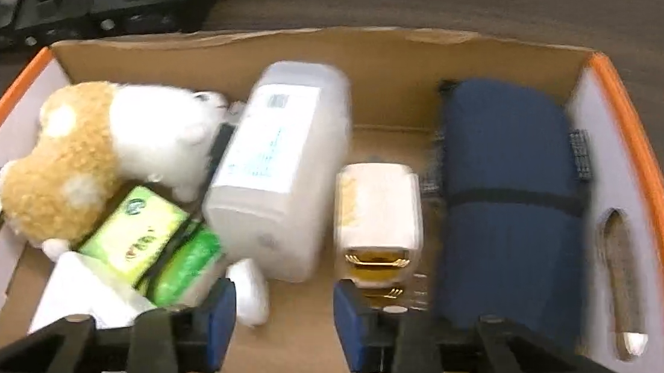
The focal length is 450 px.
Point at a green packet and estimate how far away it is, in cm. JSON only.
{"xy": [146, 236], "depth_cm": 21.0}
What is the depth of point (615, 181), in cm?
16.0
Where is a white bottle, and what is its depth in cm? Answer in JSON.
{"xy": [279, 171], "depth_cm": 17.0}
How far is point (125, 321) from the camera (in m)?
0.157
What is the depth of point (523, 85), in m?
0.204
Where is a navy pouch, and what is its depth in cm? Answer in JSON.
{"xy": [509, 200], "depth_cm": 16.8}
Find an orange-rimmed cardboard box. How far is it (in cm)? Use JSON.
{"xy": [631, 137], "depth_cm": 14.9}
